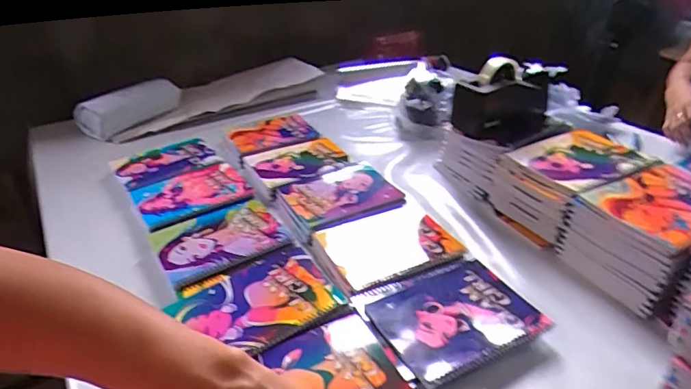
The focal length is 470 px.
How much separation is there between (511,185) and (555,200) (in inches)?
3.54

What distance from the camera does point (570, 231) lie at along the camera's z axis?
701mm

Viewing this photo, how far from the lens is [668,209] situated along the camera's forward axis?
64.1 cm

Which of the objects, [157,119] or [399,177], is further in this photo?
[157,119]

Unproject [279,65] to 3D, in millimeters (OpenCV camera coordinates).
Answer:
(-166, -325, 1181)

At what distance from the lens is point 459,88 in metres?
0.85

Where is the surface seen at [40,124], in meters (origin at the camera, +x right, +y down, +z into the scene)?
(-0.740, -0.170, 1.135)

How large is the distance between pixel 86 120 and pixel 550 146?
99.6 centimetres

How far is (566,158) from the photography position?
2.525 ft

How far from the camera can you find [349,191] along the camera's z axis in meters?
0.84

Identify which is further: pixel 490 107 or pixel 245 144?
pixel 245 144

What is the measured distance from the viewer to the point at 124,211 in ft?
2.81

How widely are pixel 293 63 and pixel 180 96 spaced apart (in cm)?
36.6

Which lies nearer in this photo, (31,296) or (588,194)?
(31,296)

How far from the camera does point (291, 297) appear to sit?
2.086 ft

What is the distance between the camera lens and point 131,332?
0.901 feet

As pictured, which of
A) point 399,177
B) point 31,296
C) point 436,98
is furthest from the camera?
point 436,98

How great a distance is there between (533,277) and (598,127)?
19.19 inches

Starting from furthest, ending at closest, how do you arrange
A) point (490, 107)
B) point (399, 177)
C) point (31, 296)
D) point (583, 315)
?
1. point (399, 177)
2. point (490, 107)
3. point (583, 315)
4. point (31, 296)

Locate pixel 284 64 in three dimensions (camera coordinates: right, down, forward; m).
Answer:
(-0.153, -0.329, 1.183)

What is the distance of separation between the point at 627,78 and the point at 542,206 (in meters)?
1.15

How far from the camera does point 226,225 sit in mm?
774

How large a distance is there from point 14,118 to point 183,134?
16.99 inches
